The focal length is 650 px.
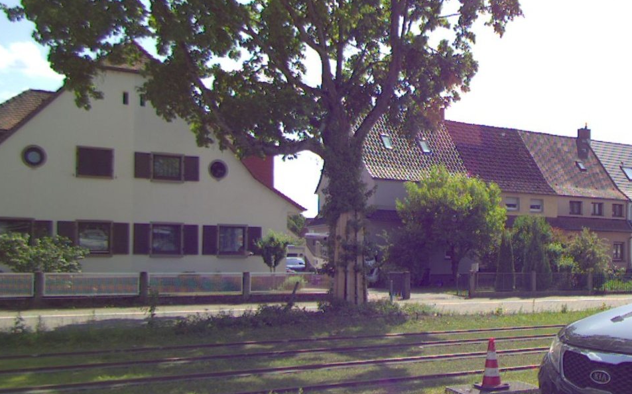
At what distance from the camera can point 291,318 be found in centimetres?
1405

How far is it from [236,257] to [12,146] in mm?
8942

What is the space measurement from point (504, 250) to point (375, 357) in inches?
747

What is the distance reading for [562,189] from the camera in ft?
132

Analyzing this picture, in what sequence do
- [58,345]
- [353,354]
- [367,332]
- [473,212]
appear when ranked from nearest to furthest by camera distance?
1. [353,354]
2. [58,345]
3. [367,332]
4. [473,212]

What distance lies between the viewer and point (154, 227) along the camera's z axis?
2866cm

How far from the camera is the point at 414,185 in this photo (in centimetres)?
3307

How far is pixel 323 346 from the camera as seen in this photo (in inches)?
417

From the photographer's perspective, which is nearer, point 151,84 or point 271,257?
point 151,84

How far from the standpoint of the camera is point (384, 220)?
118ft

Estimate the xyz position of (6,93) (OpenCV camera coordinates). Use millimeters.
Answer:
(-12288, -3968, 30168)

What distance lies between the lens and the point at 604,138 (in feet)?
156

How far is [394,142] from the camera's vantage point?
39.1m

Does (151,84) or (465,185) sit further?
(465,185)

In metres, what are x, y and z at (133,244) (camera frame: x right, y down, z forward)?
(-7.02, 1.89, 27.78)

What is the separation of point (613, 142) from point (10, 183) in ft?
131

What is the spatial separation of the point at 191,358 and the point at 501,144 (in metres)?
36.0

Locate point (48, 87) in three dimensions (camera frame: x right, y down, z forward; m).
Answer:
(-11.18, -4.45, 31.41)

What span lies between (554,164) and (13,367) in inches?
1542

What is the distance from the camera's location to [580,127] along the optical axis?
46.7 metres

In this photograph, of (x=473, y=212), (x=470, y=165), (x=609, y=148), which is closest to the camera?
(x=473, y=212)

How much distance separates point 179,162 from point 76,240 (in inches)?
190

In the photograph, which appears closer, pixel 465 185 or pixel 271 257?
pixel 271 257
